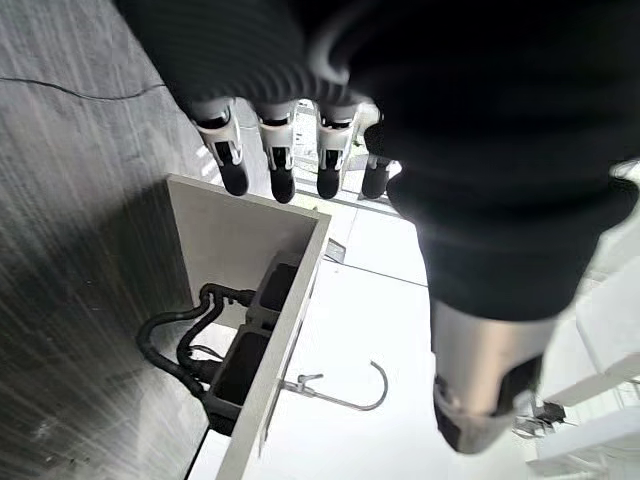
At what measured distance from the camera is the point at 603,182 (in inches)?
1.88

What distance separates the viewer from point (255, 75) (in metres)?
0.074

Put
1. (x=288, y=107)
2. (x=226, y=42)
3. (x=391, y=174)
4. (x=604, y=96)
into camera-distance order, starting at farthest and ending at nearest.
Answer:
(x=391, y=174) → (x=288, y=107) → (x=226, y=42) → (x=604, y=96)

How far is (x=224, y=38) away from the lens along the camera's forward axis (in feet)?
0.205

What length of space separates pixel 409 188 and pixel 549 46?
29 millimetres

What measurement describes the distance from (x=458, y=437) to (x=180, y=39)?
0.114m

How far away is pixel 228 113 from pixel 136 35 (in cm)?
4.1

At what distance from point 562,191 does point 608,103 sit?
0.042 ft

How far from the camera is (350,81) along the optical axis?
6.8cm

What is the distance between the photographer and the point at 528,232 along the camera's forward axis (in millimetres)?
49

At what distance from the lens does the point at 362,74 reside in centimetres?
6.3

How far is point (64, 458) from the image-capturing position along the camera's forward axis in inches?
44.90

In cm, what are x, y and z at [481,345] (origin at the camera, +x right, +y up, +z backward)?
(3.2, -1.8, -6.3)

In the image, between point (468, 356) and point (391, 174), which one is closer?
point (468, 356)

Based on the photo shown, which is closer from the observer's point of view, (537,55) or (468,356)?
(537,55)

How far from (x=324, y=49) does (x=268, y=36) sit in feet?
0.037

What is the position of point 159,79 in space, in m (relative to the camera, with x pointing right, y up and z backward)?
(-0.593, 0.635, -1.112)

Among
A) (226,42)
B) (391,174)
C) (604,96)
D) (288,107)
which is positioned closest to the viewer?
(604,96)

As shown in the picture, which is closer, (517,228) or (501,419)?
(517,228)

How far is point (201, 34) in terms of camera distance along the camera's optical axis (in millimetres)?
62

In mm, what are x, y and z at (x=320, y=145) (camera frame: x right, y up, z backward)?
(-3, 55, -153)

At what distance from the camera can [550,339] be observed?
2.43 inches

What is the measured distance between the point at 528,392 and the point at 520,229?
4.0cm
